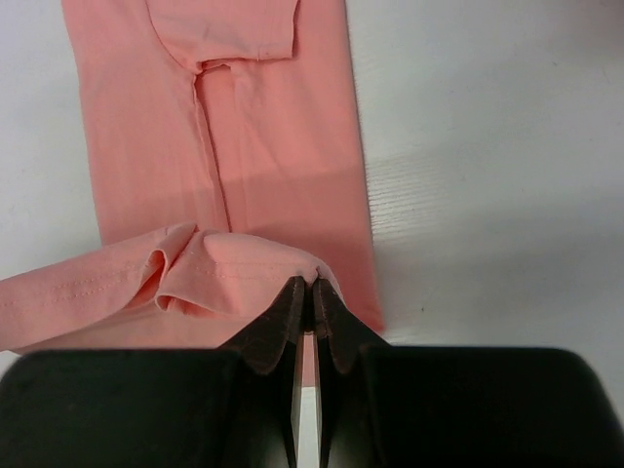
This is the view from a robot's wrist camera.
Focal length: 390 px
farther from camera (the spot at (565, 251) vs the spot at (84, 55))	the spot at (84, 55)
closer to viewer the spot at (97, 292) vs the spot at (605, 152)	the spot at (97, 292)
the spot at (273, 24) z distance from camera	269 mm
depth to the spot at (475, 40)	239 mm
